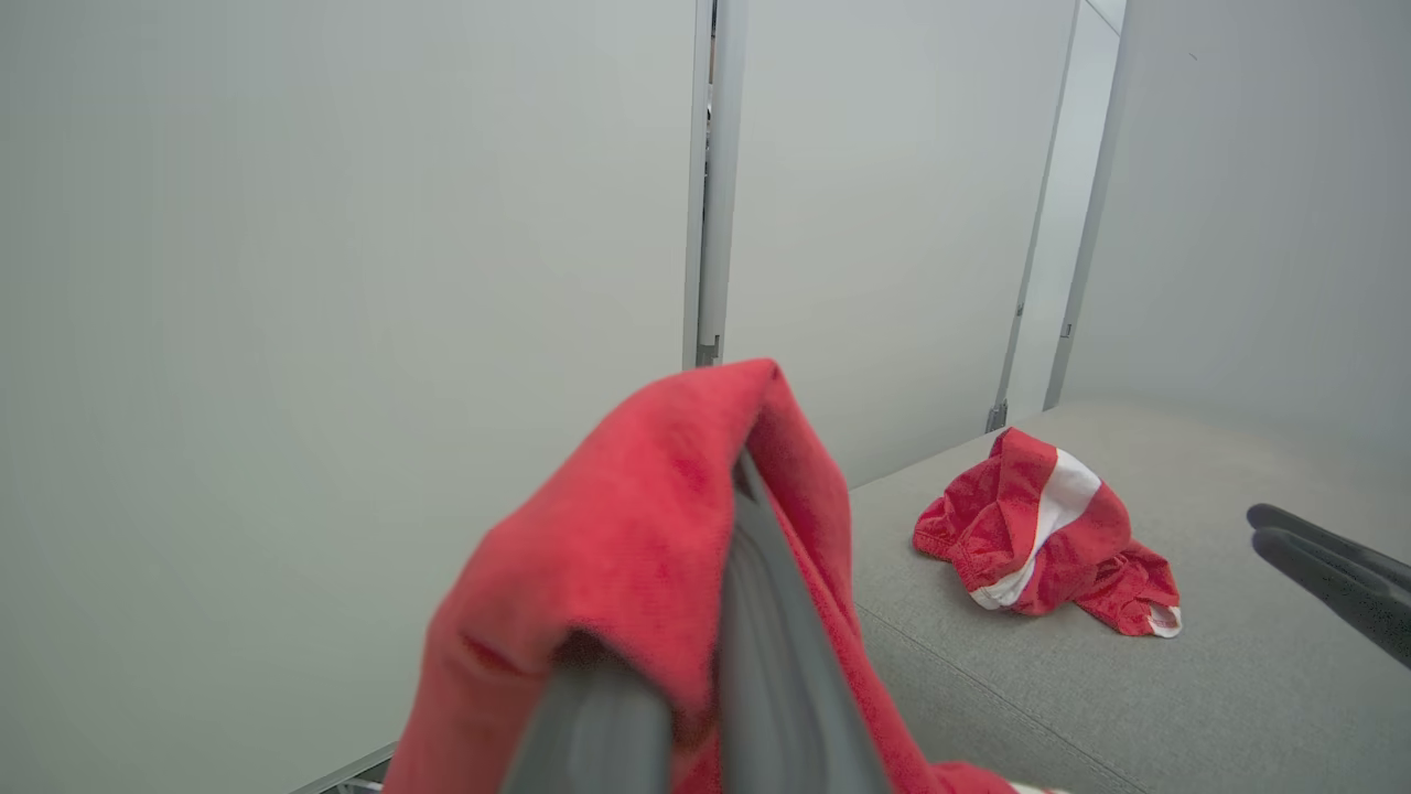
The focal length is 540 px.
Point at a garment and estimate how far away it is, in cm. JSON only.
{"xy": [1026, 522], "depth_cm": 44.6}
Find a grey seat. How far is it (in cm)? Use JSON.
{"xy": [1257, 704], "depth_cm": 35.3}
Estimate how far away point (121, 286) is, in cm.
37.8
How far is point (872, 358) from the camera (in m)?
1.052
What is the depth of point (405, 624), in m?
0.588
